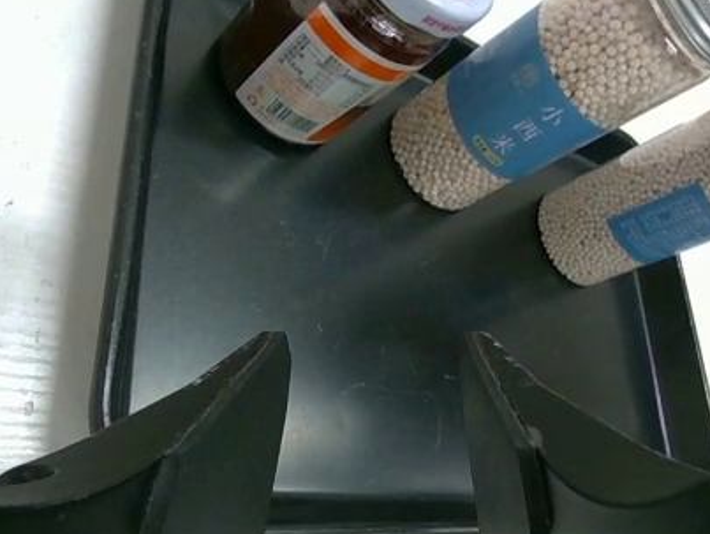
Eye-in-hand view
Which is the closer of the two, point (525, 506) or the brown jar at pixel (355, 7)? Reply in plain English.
Weighing point (525, 506) against the brown jar at pixel (355, 7) for camera distance, the nearer is point (525, 506).
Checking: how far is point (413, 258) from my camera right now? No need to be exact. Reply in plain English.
The camera sees point (413, 258) at a depth of 306 mm.
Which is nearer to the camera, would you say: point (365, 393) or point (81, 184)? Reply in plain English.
Looking at point (365, 393) and point (81, 184), the camera sits closer to point (81, 184).
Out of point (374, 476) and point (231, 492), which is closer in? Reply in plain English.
In this photo, of point (374, 476) and point (231, 492), the one closer to the camera is point (231, 492).
